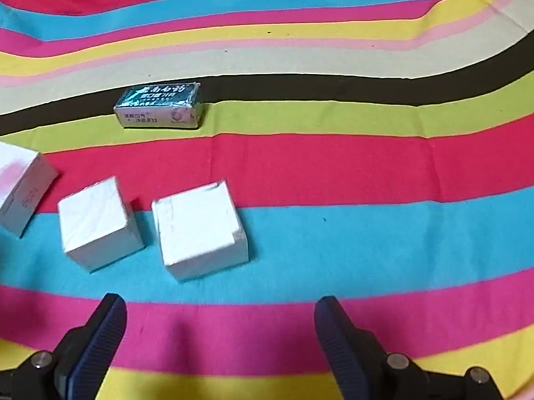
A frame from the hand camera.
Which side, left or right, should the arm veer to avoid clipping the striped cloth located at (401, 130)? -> left
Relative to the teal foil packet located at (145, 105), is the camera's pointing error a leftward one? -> no
